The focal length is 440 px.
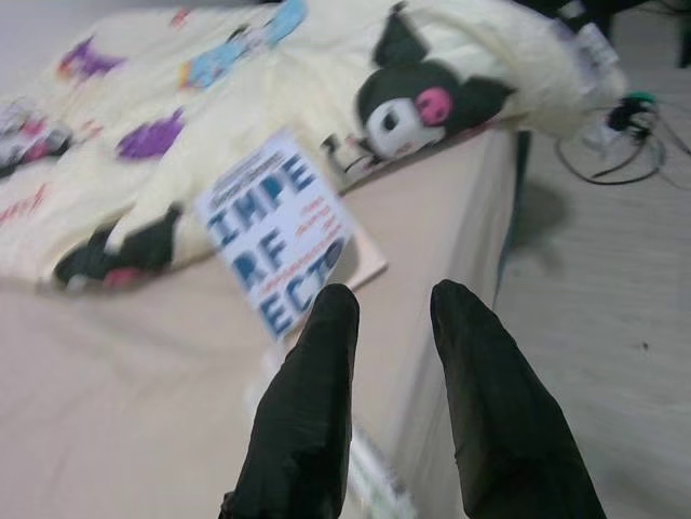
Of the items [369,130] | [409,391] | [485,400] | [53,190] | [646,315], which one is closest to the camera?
[485,400]

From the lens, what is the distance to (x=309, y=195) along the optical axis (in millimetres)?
499

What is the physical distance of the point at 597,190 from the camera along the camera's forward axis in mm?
976

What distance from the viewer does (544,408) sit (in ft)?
0.22

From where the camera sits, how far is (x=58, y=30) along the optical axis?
2.924 ft

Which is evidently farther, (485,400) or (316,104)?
(316,104)

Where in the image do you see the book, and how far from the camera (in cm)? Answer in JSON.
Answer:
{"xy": [279, 230], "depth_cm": 49.7}

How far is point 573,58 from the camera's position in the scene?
1.731 ft

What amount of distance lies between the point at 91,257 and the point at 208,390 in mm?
231

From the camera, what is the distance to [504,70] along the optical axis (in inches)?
19.84

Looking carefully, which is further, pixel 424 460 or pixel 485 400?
pixel 424 460

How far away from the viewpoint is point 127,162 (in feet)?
2.08

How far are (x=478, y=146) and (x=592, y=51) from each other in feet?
0.62

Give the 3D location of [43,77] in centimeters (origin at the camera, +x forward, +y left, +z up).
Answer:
(85.7, 59.0, 35.1)

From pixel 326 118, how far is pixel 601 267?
0.68 m

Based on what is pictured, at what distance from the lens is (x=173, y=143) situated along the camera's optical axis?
1.909 feet

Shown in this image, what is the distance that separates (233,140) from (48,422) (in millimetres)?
390

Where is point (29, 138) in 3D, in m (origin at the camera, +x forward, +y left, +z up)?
(0.776, 0.559, 0.209)
